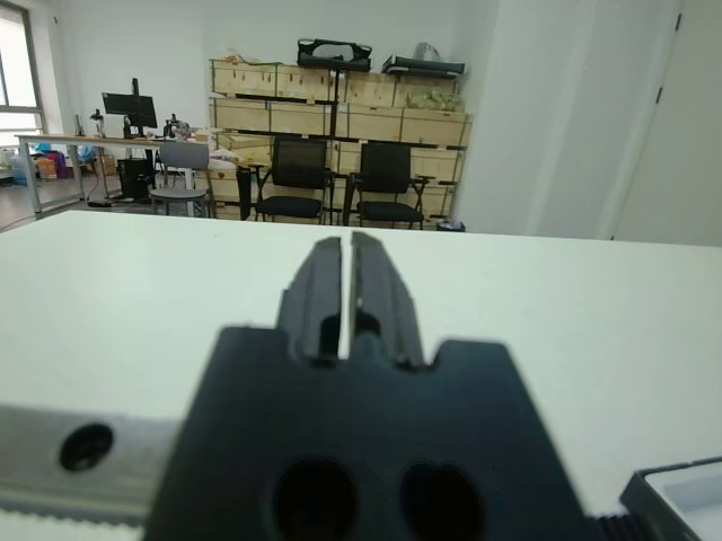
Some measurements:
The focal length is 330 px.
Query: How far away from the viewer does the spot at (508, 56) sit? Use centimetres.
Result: 241.2 centimetres.
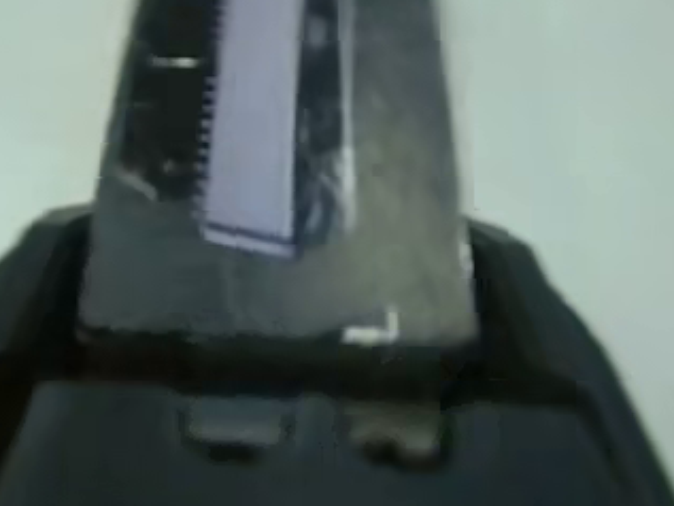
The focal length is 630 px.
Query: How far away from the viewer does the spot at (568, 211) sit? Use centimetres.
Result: 15.9 centimetres.
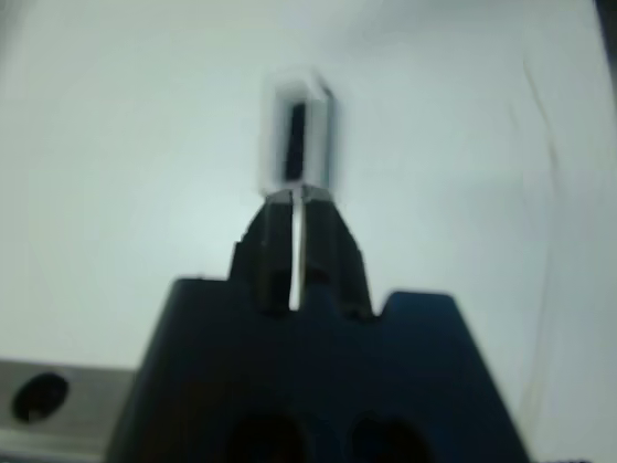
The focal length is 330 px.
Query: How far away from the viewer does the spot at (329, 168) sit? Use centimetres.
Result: 26.6 centimetres.
